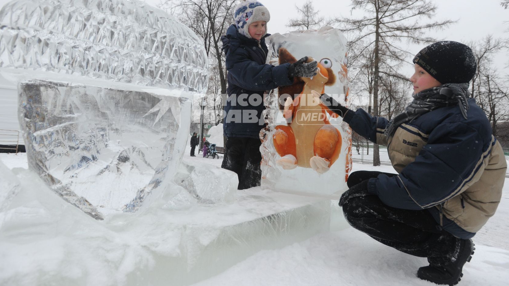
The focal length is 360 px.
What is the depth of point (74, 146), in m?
1.391
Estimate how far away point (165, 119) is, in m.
1.553
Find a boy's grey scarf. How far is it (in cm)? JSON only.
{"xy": [431, 104], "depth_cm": 160.7}
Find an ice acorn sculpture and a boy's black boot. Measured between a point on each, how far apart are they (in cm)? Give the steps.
Ice acorn sculpture: at (101, 85), depth: about 142.4 cm
Boy's black boot: at (448, 266), depth: about 149.7 cm
Offset in the image plane: about 160.8 cm
Depth offset = 149.7 - 142.4 = 7.3 cm
Straight-line distance = sqrt(offset in the image plane^2 + depth offset^2) = sqrt(160.8^2 + 7.3^2) = 161.0 cm
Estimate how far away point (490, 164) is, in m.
1.505
